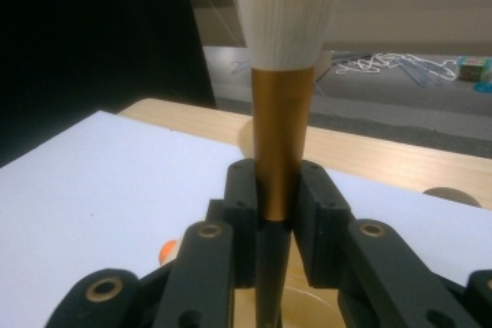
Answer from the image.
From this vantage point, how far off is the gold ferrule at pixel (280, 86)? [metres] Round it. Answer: 0.08 metres
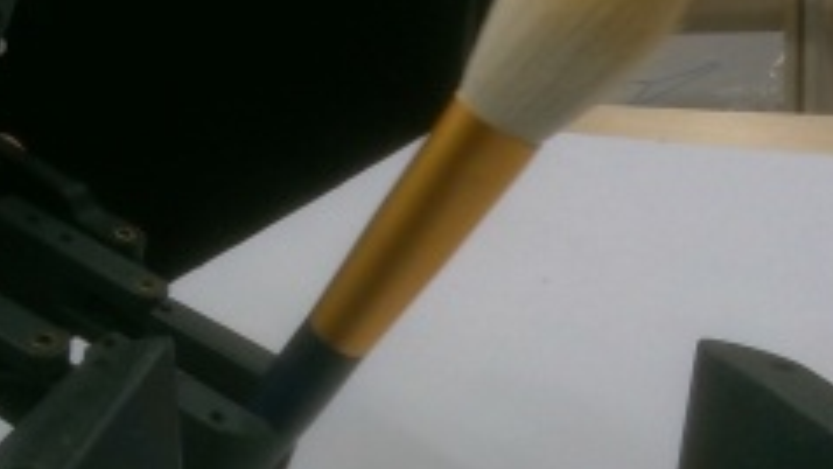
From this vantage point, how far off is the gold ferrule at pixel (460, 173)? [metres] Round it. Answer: 0.11 metres
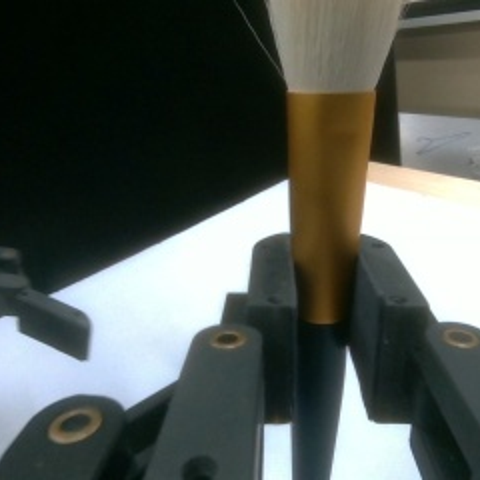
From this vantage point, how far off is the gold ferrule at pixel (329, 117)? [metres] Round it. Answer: 0.08 metres
